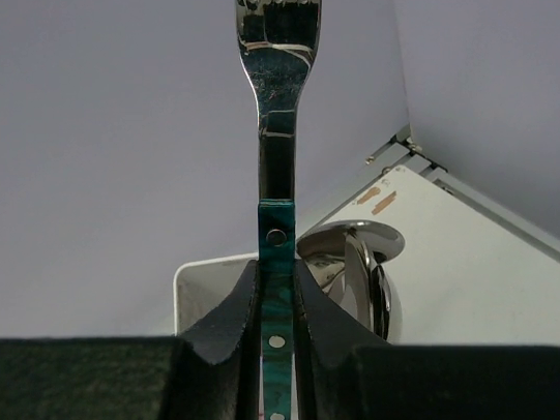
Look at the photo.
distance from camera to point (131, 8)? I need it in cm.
24.9
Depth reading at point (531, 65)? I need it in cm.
27.7
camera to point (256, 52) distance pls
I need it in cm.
11.3
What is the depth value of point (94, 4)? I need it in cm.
23.7
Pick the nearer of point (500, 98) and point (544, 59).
point (544, 59)
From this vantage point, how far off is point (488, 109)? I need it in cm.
33.5
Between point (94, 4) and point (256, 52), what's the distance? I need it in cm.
17.8
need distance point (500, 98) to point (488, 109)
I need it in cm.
1.8
